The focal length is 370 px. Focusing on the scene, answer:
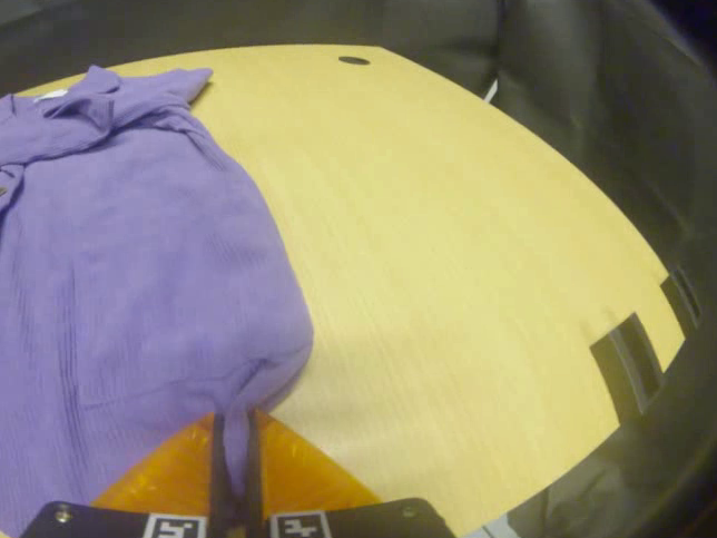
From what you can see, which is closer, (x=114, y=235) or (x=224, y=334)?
(x=224, y=334)

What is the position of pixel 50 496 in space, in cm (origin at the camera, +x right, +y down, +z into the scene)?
(-11.4, 11.3, 7.7)

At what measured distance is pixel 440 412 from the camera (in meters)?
0.164

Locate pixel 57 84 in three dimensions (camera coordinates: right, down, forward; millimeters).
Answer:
(-501, -401, 391)

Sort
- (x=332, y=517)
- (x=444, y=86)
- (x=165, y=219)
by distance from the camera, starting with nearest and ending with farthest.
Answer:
(x=332, y=517)
(x=165, y=219)
(x=444, y=86)

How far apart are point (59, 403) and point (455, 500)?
194 mm

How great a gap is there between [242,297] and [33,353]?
4.58 inches

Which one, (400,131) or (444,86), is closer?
(400,131)

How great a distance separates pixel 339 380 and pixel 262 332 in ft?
0.150

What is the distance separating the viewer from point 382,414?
0.517 feet

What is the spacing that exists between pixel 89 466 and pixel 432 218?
0.266m

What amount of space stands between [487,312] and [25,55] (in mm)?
812

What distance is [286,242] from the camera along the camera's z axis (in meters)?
0.216

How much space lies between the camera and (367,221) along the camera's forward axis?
0.243 meters

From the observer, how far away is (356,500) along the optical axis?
0.277 ft

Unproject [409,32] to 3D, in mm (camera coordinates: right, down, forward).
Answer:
(163, -552, 609)

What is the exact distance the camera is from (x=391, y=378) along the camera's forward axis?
0.171 meters

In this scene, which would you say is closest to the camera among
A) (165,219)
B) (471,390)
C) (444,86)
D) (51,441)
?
(51,441)

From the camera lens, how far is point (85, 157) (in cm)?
22.5

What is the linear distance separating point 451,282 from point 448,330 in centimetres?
3.8

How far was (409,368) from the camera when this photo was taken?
0.177 metres

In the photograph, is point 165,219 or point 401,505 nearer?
point 401,505

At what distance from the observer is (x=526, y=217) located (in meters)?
0.290
